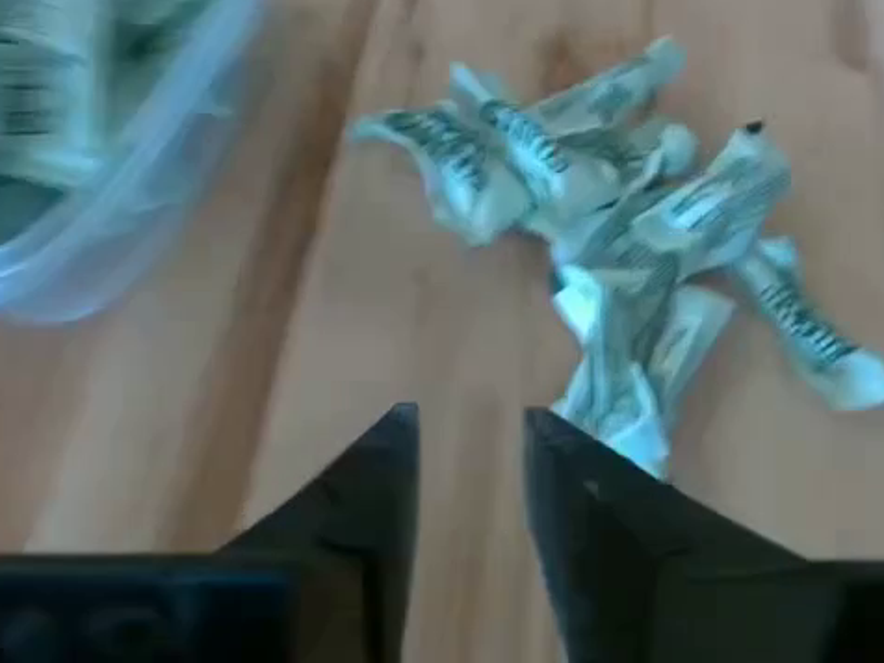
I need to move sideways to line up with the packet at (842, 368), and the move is 106 millimeters right.
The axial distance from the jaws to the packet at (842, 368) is 57 millimeters.
